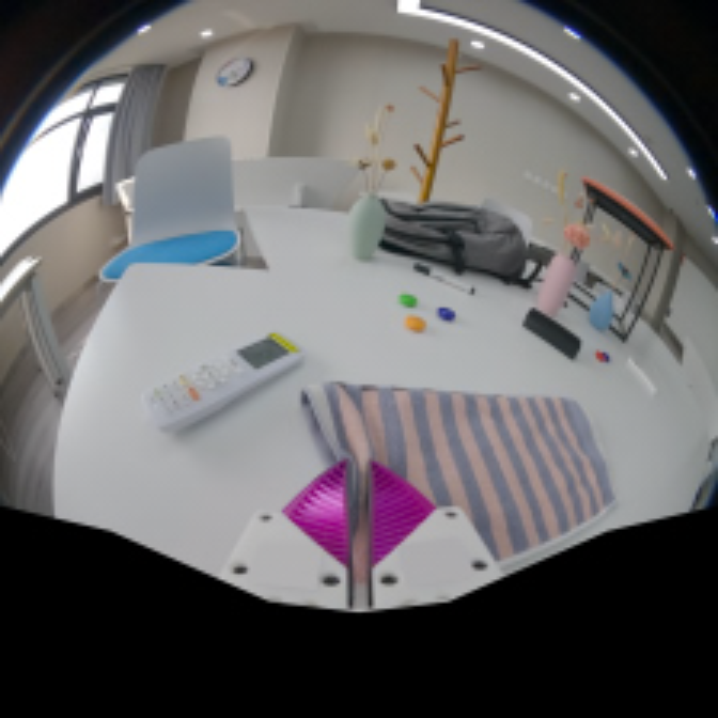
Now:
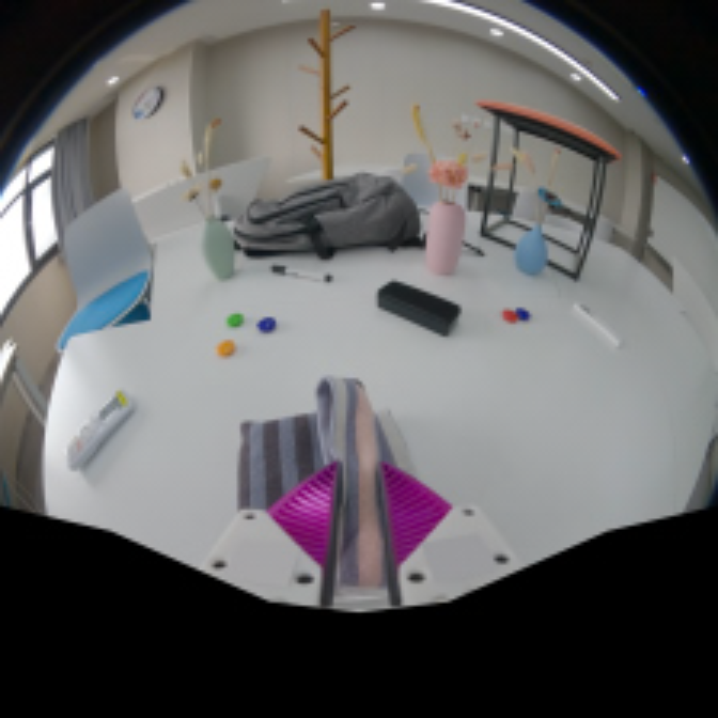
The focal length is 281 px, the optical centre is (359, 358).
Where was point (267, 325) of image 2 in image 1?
[444, 314]
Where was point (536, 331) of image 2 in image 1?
[615, 372]
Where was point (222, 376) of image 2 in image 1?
[421, 349]
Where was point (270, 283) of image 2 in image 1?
[417, 279]
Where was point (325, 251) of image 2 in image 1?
[461, 267]
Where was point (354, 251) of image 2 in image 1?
[476, 274]
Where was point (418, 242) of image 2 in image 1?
[522, 282]
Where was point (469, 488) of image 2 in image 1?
[613, 461]
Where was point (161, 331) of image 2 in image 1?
[307, 286]
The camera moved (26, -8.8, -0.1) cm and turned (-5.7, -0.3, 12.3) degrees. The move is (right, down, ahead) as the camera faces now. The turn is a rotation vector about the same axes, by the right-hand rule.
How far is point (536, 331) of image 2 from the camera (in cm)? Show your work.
In image 1: (615, 372)
Lens distortion: too large to triangulate
Depth by eye: about 42.2 cm
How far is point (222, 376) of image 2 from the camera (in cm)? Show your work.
In image 1: (421, 349)
Lens distortion: too large to triangulate
Depth by eye: about 35.0 cm
